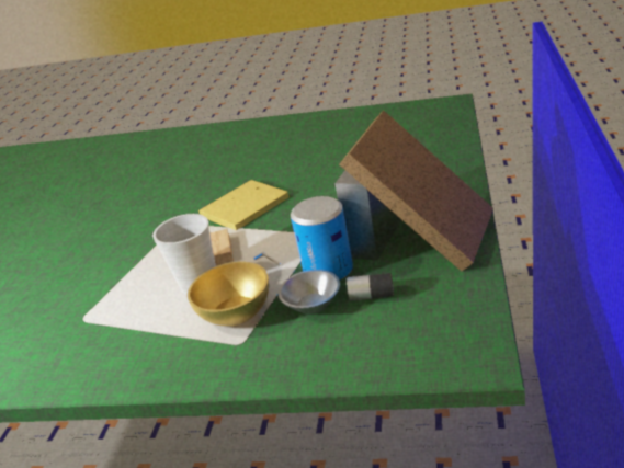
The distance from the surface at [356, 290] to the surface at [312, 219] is 115 mm.
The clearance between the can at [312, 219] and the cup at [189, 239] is 122 mm.
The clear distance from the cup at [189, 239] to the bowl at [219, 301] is 11 mm.
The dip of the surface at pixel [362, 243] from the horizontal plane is 90 deg.
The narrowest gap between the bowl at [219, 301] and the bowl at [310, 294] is 14 mm.
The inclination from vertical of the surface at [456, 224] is 45 deg.
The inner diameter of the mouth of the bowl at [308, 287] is 79 mm.
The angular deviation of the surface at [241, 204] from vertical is 90 deg.
